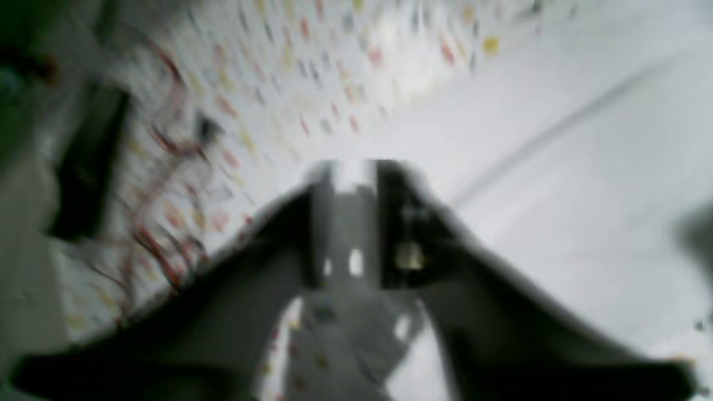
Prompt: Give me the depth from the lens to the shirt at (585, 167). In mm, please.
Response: Relative to the camera, the shirt at (585, 167) sits at a depth of 209 mm.

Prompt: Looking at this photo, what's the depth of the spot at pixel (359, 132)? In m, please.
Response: The spot at pixel (359, 132) has a depth from the camera of 0.262 m.

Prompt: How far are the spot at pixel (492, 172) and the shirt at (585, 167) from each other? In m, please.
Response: The real-world distance between the spot at pixel (492, 172) and the shirt at (585, 167) is approximately 0.060 m.

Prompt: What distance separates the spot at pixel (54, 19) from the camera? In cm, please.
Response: Along the camera's viewing axis, the spot at pixel (54, 19) is 39.3 cm out.

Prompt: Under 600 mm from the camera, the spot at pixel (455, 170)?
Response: Yes

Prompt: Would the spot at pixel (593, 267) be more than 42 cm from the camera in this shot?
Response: No

